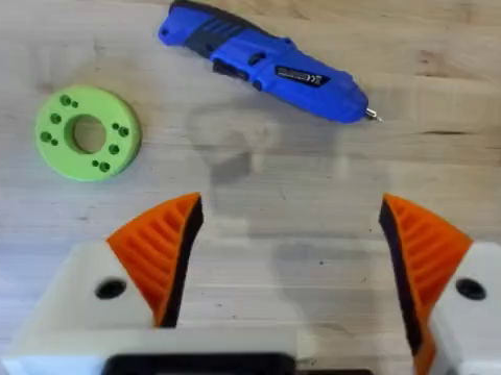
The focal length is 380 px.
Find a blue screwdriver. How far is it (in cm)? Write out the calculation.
Pixel: (267, 65)
Edges: (167, 17), (367, 107)
Apparent span = sqrt((367 - 167)^2 + (107 - 17)^2) = 219 px
True span ≈ 20.3 cm
Depth = focal length * true span / apparent span = 380 * 20.3 / 219 = 35.2 cm
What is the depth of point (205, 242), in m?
0.409
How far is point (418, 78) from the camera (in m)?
0.414
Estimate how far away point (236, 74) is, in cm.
35.8
